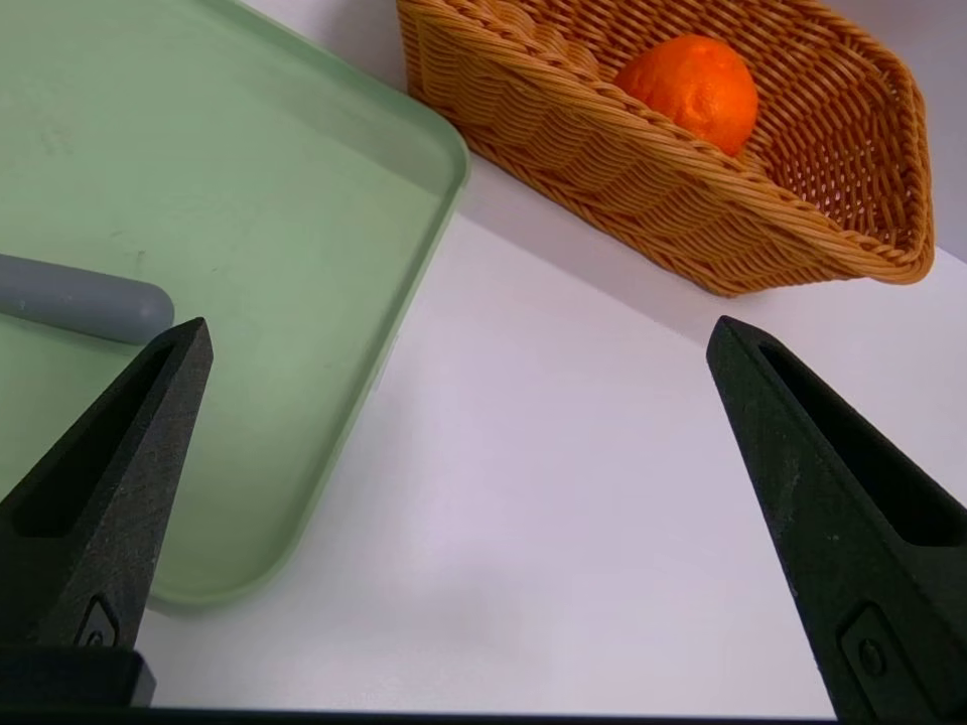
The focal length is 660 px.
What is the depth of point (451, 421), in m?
0.283
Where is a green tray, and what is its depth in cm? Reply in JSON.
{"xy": [138, 139], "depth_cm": 29.3}
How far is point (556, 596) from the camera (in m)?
0.263
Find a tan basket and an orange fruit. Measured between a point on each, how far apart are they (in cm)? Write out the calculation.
Tan basket: at (801, 212), depth ≈ 28.0 cm
Orange fruit: at (689, 77), depth ≈ 31.2 cm
Offset in the image plane ≈ 8.1 cm
Depth offset = 31.2 - 28.0 = 3.2 cm
Total distance = √(offset in the image plane² + depth offset²) = √(8.1² + 3.2²) = 8.7 cm
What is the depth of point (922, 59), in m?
0.390
